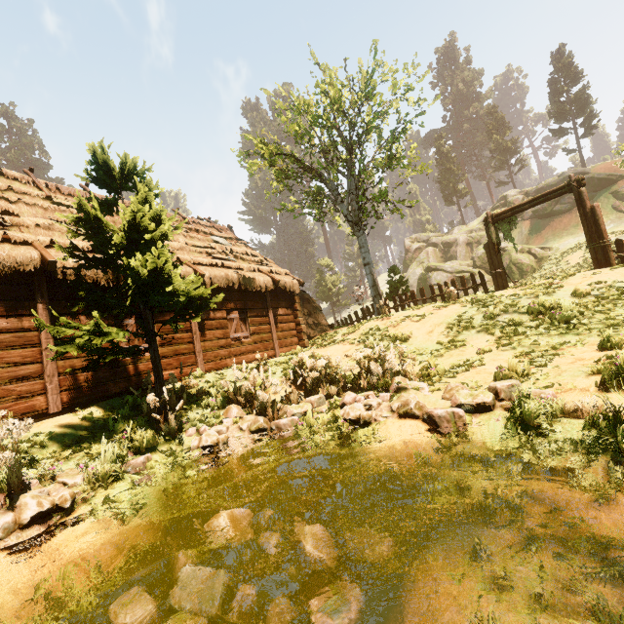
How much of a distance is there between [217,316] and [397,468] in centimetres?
881

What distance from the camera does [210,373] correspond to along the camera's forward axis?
1041 cm

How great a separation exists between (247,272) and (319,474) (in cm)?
990

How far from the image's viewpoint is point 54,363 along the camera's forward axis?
723 cm

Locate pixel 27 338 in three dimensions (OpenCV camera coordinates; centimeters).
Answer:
(-639, 60, 701)

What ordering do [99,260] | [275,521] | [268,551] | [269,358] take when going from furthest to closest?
1. [269,358]
2. [99,260]
3. [275,521]
4. [268,551]

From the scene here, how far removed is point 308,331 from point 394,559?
14.4 metres

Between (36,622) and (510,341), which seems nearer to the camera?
(36,622)

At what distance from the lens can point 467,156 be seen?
65562 millimetres

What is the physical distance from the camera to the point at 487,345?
903 centimetres

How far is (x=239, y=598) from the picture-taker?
270cm

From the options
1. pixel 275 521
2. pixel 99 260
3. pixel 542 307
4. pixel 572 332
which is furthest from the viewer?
pixel 542 307

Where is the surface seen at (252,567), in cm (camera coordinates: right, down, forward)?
(-60, 256, 312)

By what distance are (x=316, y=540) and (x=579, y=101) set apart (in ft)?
187

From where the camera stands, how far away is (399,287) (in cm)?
2069

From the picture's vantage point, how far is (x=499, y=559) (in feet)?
8.39

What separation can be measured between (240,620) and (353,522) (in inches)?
58.7

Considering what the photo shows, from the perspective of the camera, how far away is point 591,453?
3.29 meters

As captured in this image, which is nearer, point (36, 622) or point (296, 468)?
point (36, 622)

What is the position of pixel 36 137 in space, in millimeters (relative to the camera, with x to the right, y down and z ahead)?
(-58542, -36990, 66312)

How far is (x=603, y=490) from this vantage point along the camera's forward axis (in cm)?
284

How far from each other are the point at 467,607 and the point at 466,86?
8216 cm

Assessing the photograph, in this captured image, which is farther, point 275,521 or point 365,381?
point 365,381
